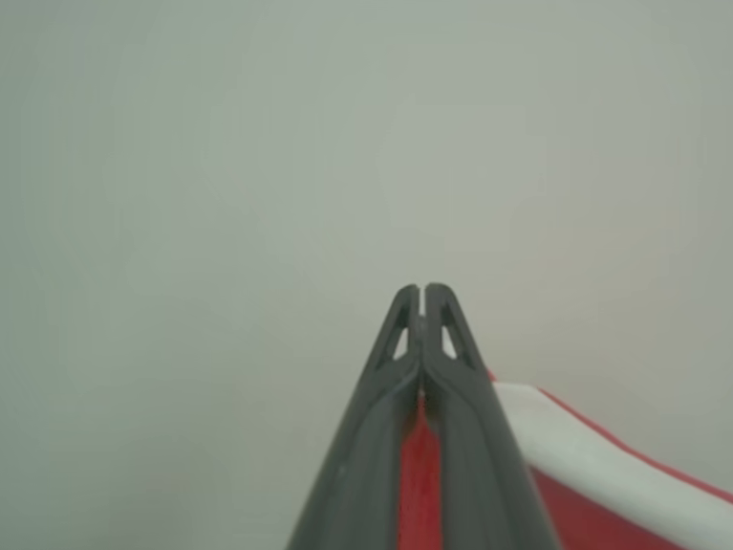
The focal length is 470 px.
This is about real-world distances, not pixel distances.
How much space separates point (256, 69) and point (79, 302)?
207 millimetres

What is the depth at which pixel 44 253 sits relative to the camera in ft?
1.07

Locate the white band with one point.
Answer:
(664,495)

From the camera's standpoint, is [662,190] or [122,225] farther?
[662,190]

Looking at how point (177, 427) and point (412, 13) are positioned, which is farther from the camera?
point (177, 427)

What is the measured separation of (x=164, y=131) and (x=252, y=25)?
9.9cm

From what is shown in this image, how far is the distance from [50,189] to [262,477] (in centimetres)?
28.8

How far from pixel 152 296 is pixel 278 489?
214 mm

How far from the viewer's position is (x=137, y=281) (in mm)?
346

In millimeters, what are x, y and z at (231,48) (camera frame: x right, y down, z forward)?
(-95, -161, 341)

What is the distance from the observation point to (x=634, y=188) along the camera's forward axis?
0.38 meters

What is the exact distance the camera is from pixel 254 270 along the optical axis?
0.38 m

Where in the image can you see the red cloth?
[616,543]

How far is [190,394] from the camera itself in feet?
1.28

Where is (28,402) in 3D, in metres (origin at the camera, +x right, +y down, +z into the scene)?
(-0.251, 0.095, 0.360)

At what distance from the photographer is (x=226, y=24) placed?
1.107 ft

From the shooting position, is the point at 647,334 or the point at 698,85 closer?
the point at 698,85

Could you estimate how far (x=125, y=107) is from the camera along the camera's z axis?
311 millimetres

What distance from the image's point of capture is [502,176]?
374 mm
